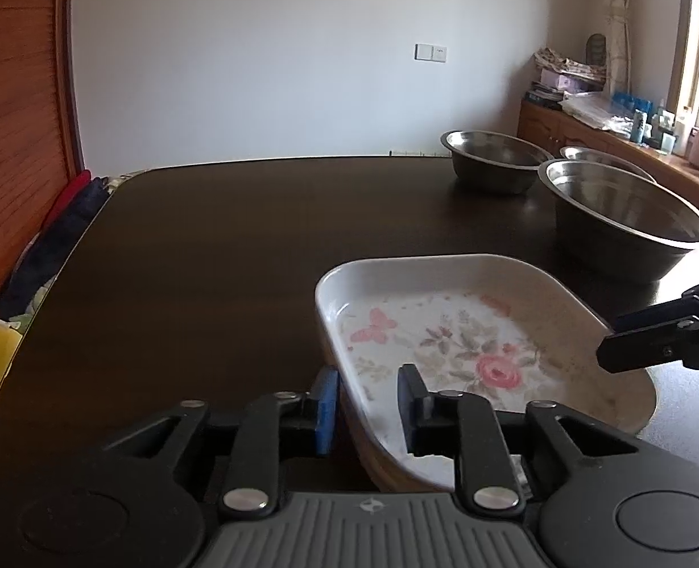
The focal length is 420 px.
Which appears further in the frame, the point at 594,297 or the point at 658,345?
the point at 594,297

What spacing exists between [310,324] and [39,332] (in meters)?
0.19

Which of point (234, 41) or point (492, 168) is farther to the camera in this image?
point (234, 41)

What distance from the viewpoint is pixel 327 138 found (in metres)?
2.13

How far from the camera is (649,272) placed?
0.28m

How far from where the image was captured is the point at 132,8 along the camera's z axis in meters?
1.55

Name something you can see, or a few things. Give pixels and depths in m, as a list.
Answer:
- dark wooden table (234,247): 0.322 m
- white rectangular floral dish (461,338): 0.194 m

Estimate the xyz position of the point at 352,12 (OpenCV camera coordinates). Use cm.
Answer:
(-0.5, -133.1, 176.8)

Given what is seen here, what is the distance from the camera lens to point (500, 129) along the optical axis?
2.22 meters

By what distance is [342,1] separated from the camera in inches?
68.03

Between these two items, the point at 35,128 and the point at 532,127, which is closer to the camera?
the point at 35,128

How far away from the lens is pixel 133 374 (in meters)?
0.21

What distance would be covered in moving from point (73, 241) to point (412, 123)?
180.3 cm

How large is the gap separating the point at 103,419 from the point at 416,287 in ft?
0.59

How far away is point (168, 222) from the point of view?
0.36 meters

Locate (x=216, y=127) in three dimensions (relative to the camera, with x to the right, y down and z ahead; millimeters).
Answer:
(-693, -800, 1997)

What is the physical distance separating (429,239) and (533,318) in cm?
14.9

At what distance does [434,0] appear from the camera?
1773 millimetres
